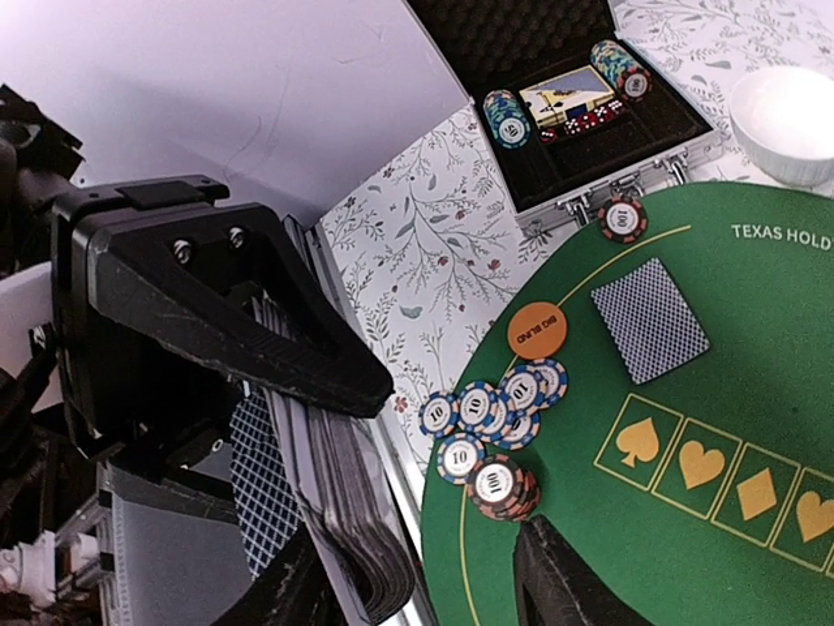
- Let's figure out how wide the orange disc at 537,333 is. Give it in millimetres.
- Approximately 47 mm.
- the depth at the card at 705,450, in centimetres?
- Approximately 23.5 cm.
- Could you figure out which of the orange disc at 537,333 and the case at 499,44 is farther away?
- The case.
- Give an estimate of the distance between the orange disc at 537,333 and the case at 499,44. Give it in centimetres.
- Approximately 33.1 cm.
